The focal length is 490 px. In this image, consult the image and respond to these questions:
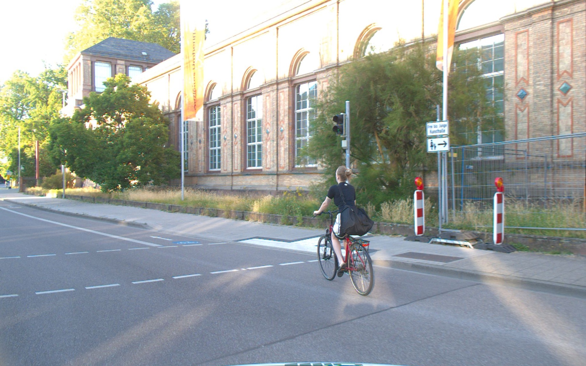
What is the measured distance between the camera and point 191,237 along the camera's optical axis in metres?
15.0

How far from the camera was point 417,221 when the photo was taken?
46.3 feet

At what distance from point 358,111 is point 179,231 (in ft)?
23.0

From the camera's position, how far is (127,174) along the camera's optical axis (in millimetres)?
31445

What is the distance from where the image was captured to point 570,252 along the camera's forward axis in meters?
9.60

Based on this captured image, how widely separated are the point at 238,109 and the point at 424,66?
724 inches

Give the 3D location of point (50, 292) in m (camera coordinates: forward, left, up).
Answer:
(7.03, 3.53, -1.52)

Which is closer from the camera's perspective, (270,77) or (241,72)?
(270,77)

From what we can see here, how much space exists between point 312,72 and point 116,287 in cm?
1914

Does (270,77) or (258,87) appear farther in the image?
(258,87)

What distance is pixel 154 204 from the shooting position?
26.0m

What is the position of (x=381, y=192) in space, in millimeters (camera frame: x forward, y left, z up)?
(14184, -2408, -350)

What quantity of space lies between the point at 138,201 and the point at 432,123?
68.8 feet

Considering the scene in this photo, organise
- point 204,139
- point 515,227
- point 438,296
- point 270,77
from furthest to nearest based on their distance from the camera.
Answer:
point 204,139 → point 270,77 → point 515,227 → point 438,296

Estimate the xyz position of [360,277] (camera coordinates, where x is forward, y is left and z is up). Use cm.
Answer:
(682, -87, -128)

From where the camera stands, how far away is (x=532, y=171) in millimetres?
15754

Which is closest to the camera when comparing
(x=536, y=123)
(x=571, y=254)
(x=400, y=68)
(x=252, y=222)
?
(x=571, y=254)

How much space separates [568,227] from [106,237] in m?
11.8

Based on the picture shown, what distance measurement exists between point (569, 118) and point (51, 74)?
8010 centimetres

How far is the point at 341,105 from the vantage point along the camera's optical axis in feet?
51.7

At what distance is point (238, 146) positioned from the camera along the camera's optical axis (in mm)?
30449

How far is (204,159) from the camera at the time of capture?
1343 inches

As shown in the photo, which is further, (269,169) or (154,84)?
(154,84)
